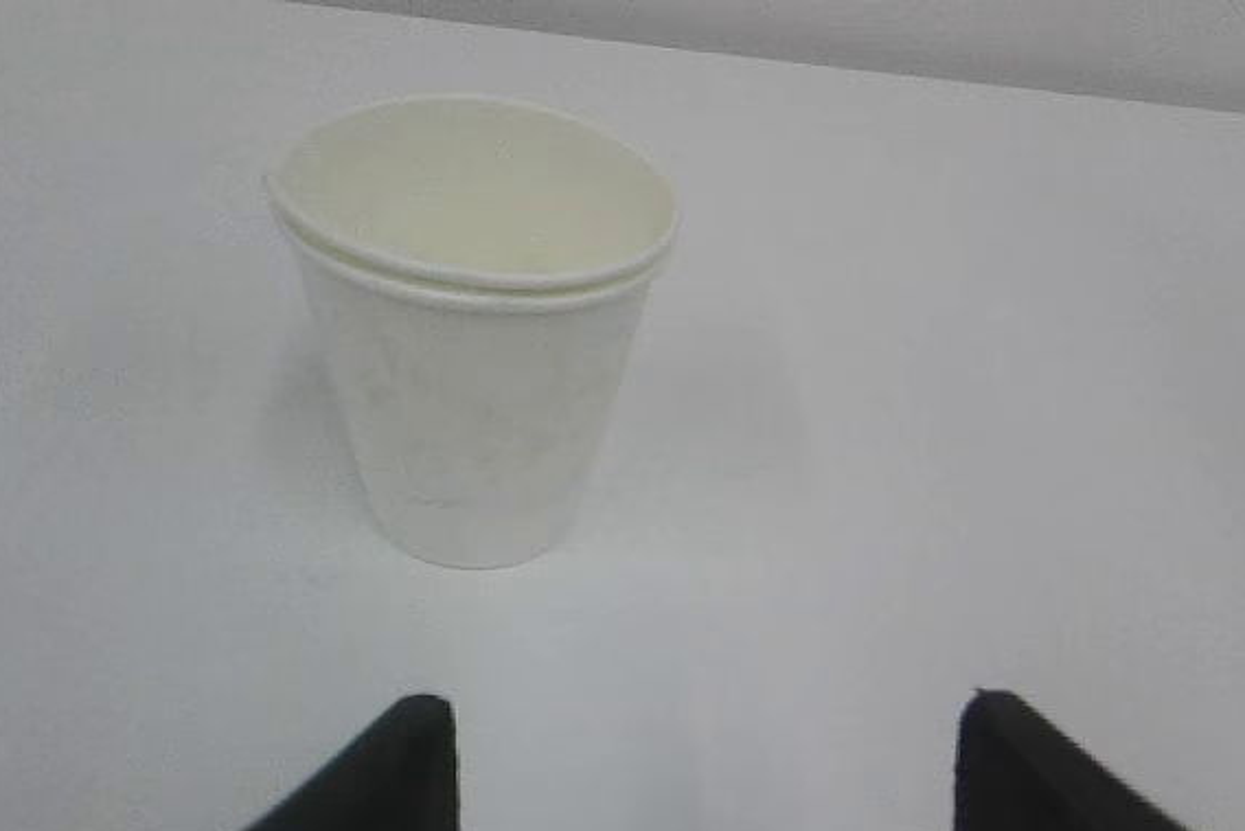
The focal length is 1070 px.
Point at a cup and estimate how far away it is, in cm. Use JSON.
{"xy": [481, 242], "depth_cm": 25.0}
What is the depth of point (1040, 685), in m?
0.258
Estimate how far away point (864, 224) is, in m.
0.400
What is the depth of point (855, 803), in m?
0.227
